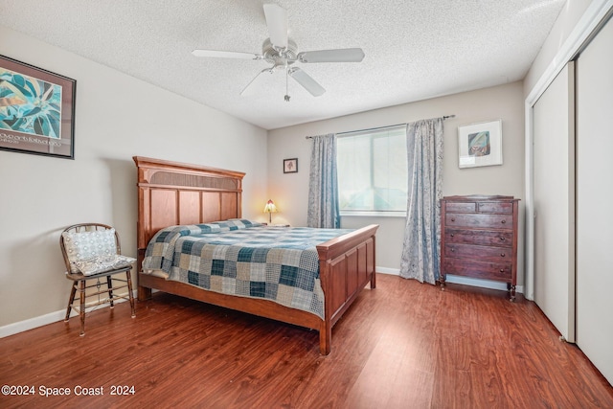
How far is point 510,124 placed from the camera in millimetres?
3189

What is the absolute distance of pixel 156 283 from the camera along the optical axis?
2.82 m

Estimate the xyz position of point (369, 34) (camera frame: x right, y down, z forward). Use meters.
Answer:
(0.56, -1.51, 2.28)

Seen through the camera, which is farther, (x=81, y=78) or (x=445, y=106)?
(x=445, y=106)

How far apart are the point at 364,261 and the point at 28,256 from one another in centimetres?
321

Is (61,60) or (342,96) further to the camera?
(342,96)

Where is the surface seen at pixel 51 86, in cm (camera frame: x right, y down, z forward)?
(-240, -111, 241)

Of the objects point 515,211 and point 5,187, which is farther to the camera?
point 515,211

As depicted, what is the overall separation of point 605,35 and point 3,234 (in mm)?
4611

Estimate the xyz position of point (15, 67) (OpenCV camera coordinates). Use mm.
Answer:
(-2517, -1186, 2213)

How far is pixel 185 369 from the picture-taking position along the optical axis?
1.71 meters

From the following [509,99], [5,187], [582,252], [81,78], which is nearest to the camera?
[582,252]

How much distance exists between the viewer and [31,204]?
2.29 metres

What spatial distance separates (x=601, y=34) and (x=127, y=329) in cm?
414

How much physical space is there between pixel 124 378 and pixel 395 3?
3194 millimetres

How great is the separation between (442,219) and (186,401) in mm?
3117

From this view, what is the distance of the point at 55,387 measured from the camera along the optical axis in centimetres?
155

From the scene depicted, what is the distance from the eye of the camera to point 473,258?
3041 millimetres

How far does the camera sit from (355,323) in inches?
92.7

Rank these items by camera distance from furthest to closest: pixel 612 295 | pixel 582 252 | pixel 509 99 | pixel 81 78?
pixel 509 99 → pixel 81 78 → pixel 582 252 → pixel 612 295

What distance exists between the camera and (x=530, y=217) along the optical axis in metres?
2.90

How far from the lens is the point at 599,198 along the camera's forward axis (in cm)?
165

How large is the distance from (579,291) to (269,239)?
2.55m
